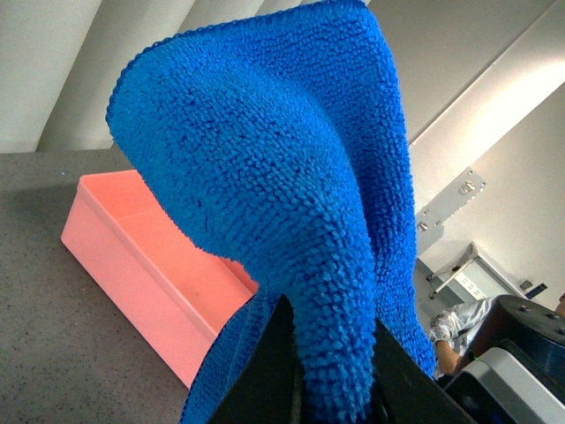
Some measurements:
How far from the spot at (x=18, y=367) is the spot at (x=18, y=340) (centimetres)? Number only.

2.7

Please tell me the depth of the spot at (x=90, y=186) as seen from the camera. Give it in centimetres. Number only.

40.6

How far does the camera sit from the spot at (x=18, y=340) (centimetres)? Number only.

32.5

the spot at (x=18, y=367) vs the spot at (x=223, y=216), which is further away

spot at (x=18, y=367)

